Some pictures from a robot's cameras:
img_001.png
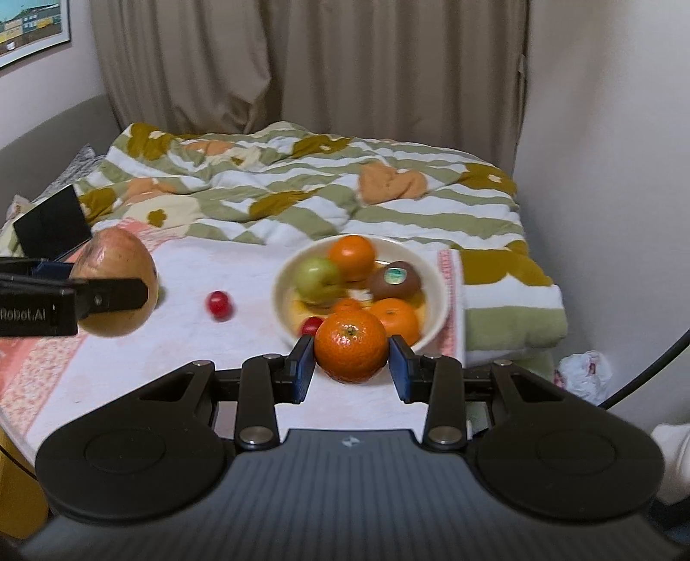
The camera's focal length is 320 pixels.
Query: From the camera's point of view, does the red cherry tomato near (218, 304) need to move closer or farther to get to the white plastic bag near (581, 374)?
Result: farther
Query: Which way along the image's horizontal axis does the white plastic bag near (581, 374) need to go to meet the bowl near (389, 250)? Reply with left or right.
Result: left
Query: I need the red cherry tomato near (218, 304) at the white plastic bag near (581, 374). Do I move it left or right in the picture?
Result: right
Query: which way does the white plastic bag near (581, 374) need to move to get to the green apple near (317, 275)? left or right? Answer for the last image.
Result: left
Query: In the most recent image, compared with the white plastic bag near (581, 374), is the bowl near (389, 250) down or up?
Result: up
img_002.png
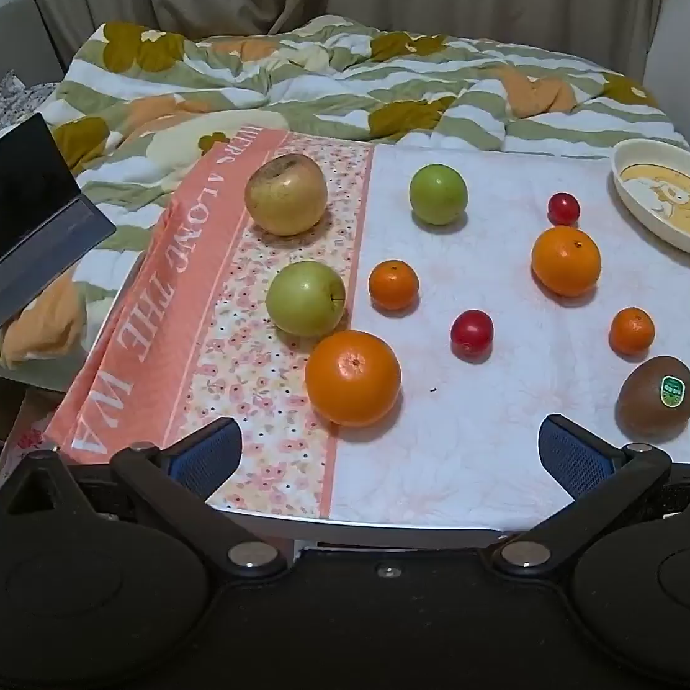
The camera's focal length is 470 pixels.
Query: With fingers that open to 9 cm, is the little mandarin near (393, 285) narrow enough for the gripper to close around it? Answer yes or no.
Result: yes
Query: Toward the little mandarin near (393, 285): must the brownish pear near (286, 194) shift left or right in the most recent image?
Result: right
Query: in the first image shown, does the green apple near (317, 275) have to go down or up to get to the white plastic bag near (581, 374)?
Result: down
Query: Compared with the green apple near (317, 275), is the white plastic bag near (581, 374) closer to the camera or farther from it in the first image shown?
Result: farther
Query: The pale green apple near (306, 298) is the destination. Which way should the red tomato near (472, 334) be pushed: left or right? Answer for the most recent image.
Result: left
